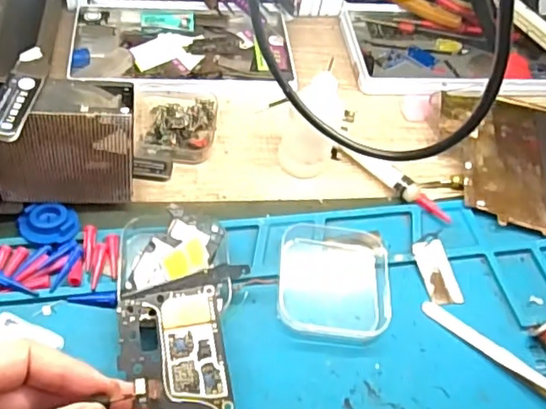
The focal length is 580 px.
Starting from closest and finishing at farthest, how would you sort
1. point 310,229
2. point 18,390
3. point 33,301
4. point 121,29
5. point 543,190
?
point 18,390 < point 33,301 < point 310,229 < point 543,190 < point 121,29

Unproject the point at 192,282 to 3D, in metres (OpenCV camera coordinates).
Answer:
(-0.046, 0.042, 0.329)

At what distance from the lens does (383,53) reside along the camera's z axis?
49.2 cm

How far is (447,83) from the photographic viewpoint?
457mm

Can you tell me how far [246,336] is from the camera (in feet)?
1.10

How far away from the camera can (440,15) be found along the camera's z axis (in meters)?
0.50

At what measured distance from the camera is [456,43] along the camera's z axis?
20.21 inches

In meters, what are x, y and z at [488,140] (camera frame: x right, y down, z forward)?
(0.154, -0.049, 0.434)

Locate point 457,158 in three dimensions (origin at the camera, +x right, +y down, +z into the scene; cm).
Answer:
(13.0, -3.5, 42.7)

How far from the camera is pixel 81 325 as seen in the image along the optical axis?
0.33 m

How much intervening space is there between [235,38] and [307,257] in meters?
0.21

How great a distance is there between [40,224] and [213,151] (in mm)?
130

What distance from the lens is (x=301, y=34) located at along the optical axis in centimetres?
50.0

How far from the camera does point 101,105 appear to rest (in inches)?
12.08

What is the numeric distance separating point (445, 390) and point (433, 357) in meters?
0.02

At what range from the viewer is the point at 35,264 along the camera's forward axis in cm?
33.3

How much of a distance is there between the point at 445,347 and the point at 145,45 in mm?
308

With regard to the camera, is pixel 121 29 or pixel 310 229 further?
pixel 121 29

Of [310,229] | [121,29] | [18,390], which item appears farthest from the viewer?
[121,29]

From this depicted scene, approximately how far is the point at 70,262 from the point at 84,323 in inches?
1.38

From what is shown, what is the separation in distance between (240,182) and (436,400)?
174mm

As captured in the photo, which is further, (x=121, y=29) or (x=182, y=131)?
(x=121, y=29)
